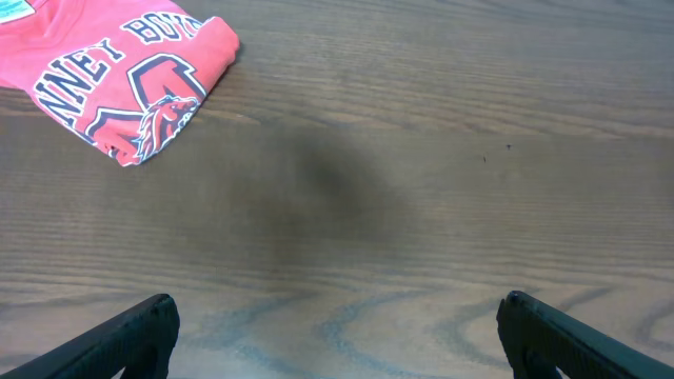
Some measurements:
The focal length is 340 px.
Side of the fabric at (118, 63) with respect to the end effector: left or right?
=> That's left.
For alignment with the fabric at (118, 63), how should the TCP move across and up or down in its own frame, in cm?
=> It's 21.7 cm to the left and 3.8 cm up.
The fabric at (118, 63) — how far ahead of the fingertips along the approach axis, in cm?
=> 28.1 cm in the pointing direction.
